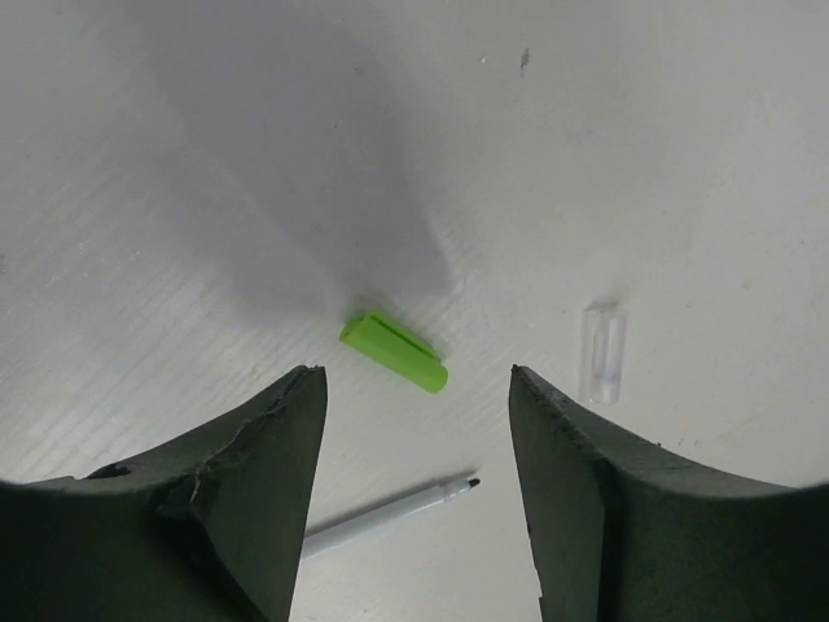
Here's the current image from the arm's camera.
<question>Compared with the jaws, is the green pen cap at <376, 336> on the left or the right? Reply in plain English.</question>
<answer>Relative to my fingers, the green pen cap at <376, 336> is on my left.</answer>
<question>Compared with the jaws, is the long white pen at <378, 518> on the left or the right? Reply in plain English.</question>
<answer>Relative to my fingers, the long white pen at <378, 518> is on my left.</answer>
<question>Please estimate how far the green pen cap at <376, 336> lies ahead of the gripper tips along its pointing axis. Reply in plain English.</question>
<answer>Counting only the direction the gripper points, the green pen cap at <376, 336> is ahead of the jaw tips by 0.9 in.</answer>
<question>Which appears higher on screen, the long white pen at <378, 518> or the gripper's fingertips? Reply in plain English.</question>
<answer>The gripper's fingertips are higher in the photo.</answer>
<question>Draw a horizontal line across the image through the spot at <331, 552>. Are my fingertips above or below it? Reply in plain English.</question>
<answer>In the image, the fingertips are above the spot at <331, 552>.</answer>
